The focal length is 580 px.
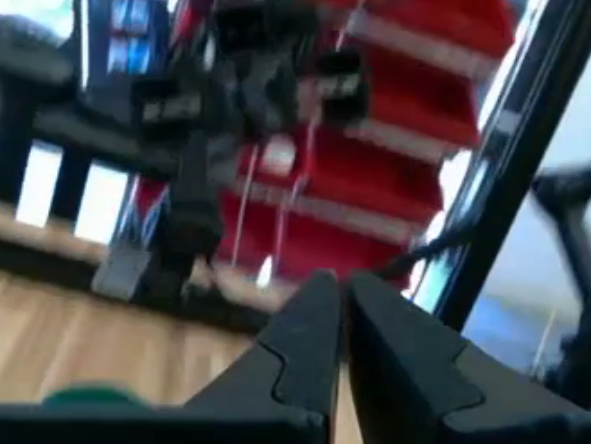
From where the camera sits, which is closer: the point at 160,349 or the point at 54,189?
the point at 160,349

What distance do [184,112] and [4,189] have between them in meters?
0.748

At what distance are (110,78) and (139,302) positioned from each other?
589 mm

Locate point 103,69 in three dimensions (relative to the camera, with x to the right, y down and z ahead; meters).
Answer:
(-0.381, -0.302, 1.125)

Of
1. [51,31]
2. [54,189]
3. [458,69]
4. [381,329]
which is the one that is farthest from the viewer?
[458,69]

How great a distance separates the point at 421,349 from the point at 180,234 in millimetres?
622

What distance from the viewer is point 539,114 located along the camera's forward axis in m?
0.642

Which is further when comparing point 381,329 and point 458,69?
point 458,69

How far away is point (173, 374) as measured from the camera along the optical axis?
62.2 centimetres

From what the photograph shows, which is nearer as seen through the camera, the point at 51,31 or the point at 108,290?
the point at 108,290

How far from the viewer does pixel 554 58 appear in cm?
62.1

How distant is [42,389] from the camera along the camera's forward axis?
1.754ft

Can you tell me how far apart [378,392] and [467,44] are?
222.1cm

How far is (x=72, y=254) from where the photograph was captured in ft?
2.563

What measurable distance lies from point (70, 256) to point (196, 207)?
0.733 feet

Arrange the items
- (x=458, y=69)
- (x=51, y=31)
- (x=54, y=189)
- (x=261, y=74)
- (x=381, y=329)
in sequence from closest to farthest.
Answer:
(x=381, y=329) < (x=261, y=74) < (x=54, y=189) < (x=51, y=31) < (x=458, y=69)

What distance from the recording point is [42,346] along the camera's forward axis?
1.937 feet

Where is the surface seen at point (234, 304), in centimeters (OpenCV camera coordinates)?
(-8.3, 11.1, 79.0)

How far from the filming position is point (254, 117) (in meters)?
0.423

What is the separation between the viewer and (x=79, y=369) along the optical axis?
577 millimetres

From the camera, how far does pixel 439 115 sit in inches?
85.47

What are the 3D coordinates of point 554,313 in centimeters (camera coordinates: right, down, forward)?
(101.3, 35.7, 232.8)

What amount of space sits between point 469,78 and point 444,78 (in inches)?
3.67
